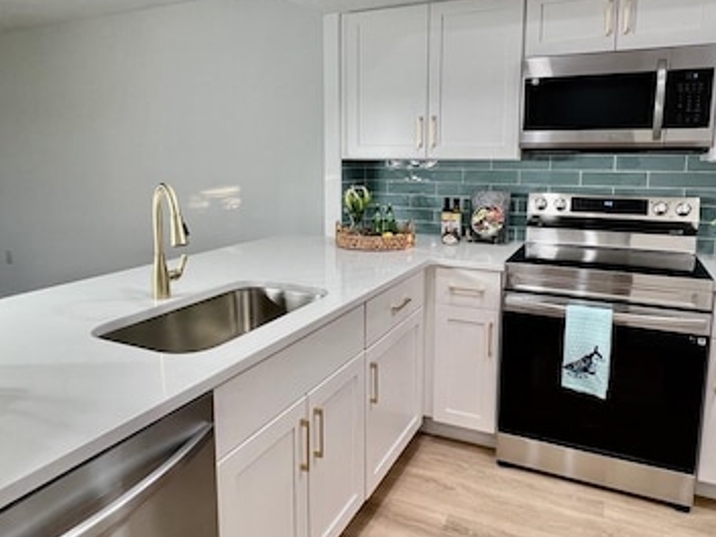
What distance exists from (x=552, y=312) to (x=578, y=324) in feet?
0.35

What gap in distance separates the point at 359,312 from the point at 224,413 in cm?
68

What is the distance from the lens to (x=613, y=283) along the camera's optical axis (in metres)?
2.01

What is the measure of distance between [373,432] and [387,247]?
34.4 inches

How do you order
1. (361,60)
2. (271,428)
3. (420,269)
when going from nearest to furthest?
(271,428) < (420,269) < (361,60)

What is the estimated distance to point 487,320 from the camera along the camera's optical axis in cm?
229

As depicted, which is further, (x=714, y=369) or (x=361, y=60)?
(x=361, y=60)

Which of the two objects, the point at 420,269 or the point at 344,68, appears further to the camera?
the point at 344,68

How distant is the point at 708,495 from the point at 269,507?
1.82m

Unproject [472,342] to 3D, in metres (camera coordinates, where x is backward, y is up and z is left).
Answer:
(-2.35, -0.32, -0.51)

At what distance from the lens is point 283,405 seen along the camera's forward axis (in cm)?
141

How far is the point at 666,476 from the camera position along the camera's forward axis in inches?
82.2

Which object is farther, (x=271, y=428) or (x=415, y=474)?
(x=415, y=474)

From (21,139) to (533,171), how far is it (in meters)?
4.29

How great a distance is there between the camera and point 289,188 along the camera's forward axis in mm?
3353

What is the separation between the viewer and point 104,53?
3908mm

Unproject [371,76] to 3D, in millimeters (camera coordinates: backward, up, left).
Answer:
(-2631, 990, -71)

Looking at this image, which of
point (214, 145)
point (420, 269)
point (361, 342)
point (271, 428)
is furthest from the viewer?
point (214, 145)

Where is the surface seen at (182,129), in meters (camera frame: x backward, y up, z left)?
(-3.70, 1.00, 1.24)

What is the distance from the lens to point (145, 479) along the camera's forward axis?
999 mm

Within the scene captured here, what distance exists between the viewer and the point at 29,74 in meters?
4.34

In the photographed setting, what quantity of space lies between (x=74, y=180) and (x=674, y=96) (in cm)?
427

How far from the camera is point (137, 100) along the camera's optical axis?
12.6 ft
